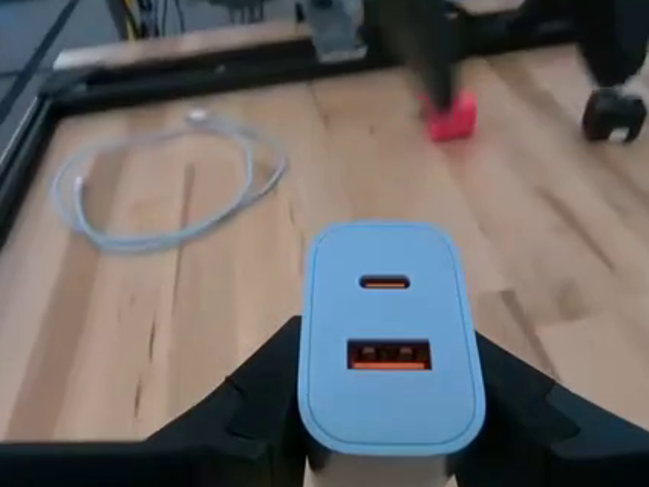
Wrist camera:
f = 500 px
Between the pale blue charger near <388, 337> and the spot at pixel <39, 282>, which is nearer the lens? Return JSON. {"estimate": "pale blue charger near <388, 337>"}
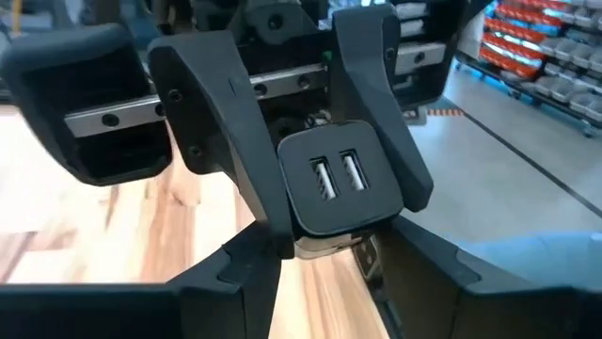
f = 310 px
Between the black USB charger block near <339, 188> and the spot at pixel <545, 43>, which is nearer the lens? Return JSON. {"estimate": "black USB charger block near <339, 188>"}
